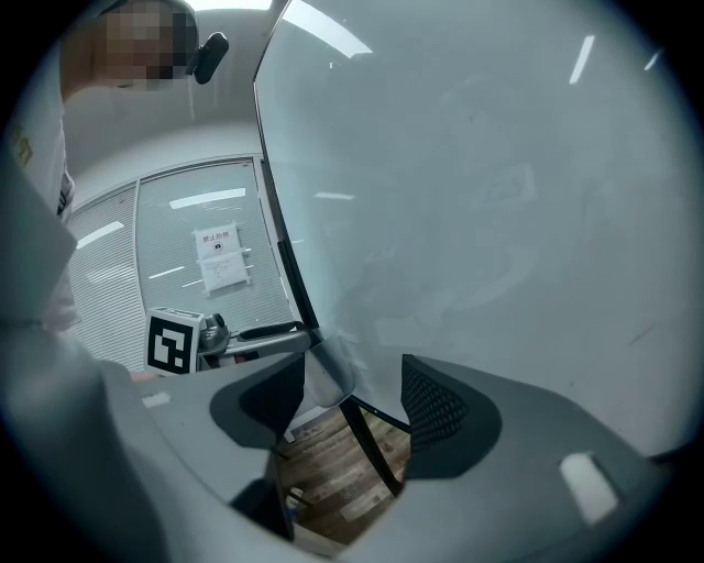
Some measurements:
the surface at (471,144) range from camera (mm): 63
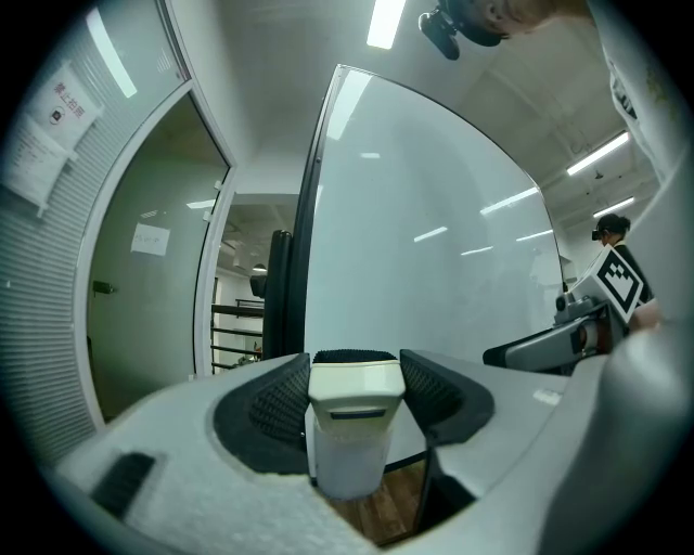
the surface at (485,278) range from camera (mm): 245
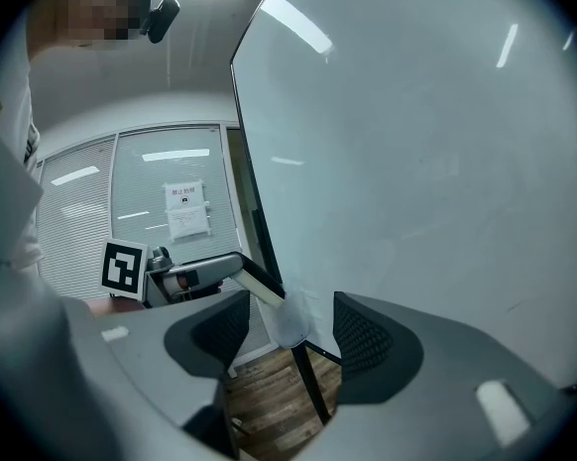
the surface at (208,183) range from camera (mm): 1223
